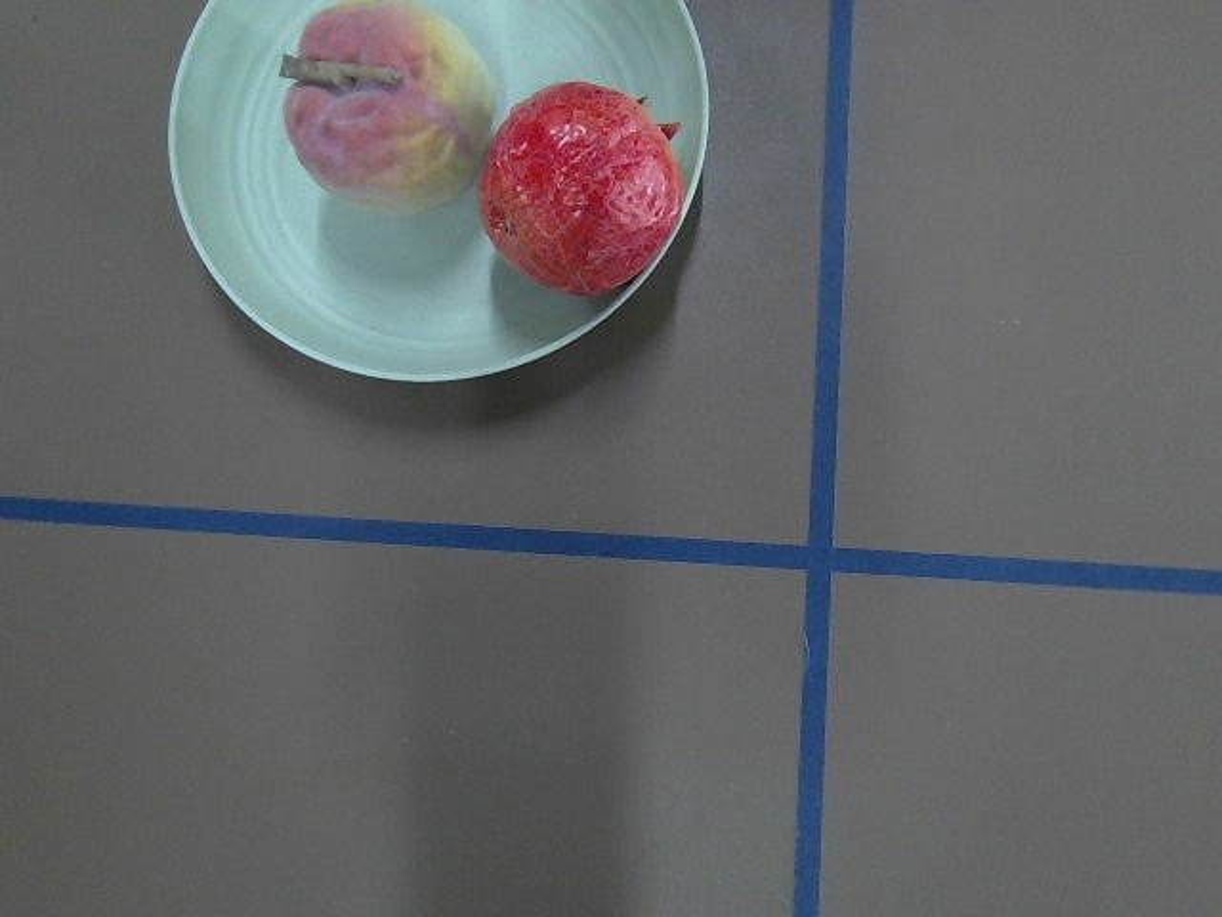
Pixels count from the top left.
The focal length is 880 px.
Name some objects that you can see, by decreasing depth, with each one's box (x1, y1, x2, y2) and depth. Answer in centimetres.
light green plate: [168, 0, 708, 382], 38.9 cm
red pomegranate: [479, 82, 684, 296], 31.4 cm

